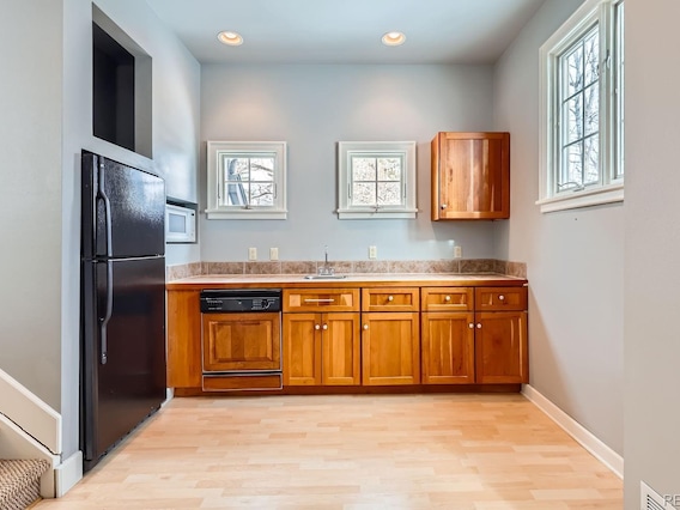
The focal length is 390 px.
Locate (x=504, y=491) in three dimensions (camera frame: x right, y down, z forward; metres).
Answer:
(0.80, 1.14, 1.85)

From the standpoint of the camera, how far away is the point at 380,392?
3.15 meters

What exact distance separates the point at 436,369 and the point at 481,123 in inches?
90.0

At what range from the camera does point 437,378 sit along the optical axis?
3.05 m

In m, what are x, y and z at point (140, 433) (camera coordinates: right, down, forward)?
(-1.27, 1.15, 2.55)

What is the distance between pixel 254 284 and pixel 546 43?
272cm

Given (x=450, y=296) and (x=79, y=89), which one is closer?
(x=79, y=89)

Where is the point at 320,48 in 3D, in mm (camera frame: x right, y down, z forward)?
(-165, -1775, 3365)

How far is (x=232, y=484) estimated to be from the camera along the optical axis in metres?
1.97

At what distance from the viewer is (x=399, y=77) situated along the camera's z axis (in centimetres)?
363

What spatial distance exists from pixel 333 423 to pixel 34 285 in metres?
1.87

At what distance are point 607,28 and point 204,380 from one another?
3466mm

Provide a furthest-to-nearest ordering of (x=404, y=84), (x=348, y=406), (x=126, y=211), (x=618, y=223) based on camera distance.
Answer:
1. (x=404, y=84)
2. (x=348, y=406)
3. (x=126, y=211)
4. (x=618, y=223)

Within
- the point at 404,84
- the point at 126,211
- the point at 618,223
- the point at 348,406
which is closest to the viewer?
the point at 618,223

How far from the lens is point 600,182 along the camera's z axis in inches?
83.1

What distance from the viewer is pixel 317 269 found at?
12.0 feet

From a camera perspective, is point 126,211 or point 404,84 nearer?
point 126,211

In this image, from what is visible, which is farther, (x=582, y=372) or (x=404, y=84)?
(x=404, y=84)

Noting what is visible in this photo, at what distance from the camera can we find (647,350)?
1.18m

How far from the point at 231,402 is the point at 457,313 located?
1.89m

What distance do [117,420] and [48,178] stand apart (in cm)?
136

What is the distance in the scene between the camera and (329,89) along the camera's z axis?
3651mm

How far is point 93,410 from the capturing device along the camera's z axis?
210 cm
